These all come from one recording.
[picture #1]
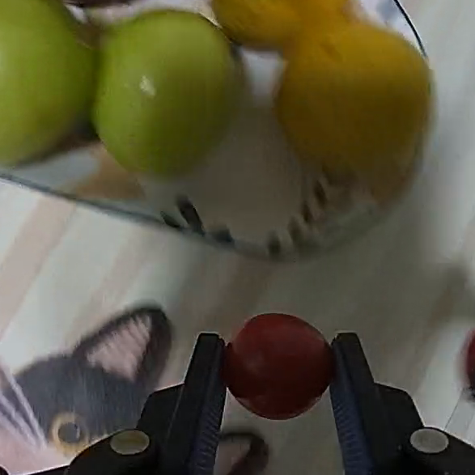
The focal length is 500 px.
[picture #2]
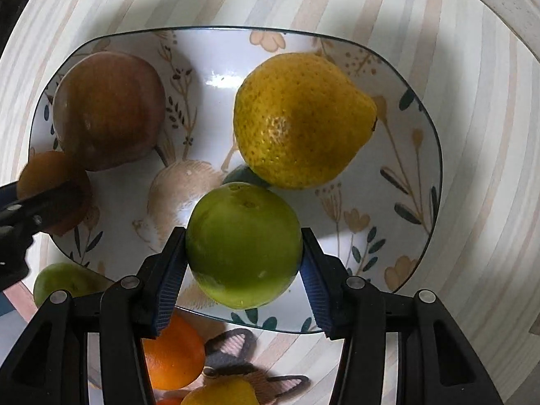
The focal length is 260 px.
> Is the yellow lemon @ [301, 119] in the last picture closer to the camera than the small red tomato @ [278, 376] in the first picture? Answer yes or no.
yes
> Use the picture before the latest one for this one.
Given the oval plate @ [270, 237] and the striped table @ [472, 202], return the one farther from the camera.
the striped table
